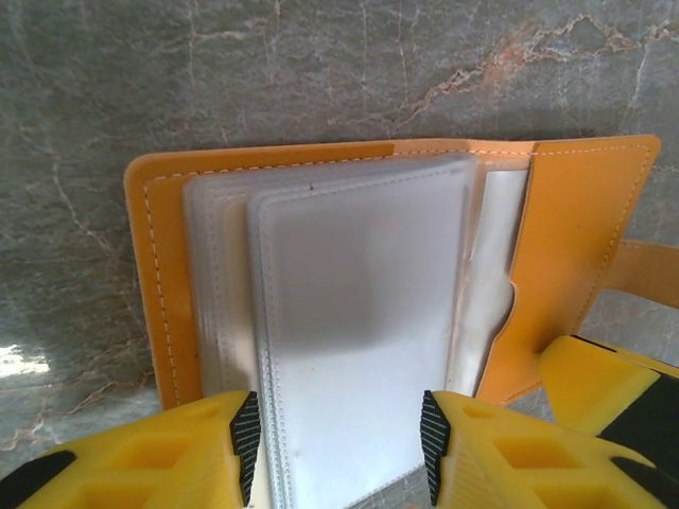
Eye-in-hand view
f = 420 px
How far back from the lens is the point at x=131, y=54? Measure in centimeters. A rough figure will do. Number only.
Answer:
7
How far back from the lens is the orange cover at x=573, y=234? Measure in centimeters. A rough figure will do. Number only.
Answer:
14
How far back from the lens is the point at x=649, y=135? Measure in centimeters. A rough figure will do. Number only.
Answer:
14
